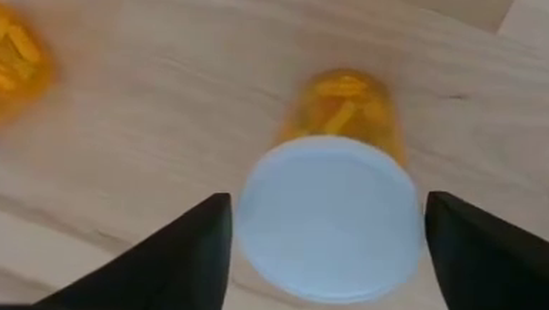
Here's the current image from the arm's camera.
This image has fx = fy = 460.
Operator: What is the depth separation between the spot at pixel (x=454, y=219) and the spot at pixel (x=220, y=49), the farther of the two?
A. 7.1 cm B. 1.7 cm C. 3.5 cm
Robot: A
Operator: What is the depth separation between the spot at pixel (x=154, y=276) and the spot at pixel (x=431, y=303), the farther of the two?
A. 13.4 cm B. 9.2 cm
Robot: A
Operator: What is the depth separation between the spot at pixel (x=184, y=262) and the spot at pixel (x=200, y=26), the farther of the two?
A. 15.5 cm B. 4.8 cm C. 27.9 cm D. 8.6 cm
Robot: D
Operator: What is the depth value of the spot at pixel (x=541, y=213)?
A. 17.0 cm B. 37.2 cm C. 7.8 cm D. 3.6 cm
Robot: A
